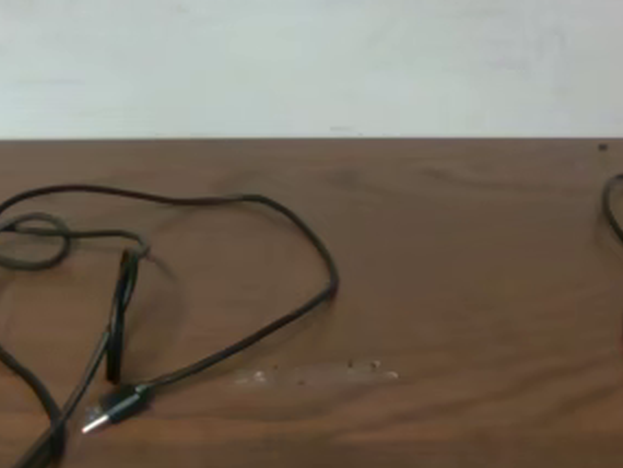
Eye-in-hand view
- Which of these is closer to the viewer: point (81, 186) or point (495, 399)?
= point (495, 399)
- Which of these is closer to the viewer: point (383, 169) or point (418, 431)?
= point (418, 431)
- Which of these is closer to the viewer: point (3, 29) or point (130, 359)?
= point (130, 359)
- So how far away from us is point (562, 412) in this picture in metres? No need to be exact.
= 0.35
